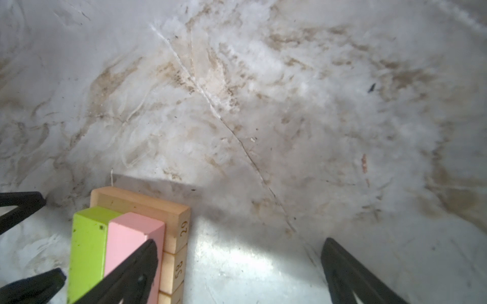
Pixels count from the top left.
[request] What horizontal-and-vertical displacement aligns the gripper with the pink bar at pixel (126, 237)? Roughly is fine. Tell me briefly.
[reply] Needs 6 centimetres left and 0 centimetres up to point at the pink bar at pixel (126, 237).
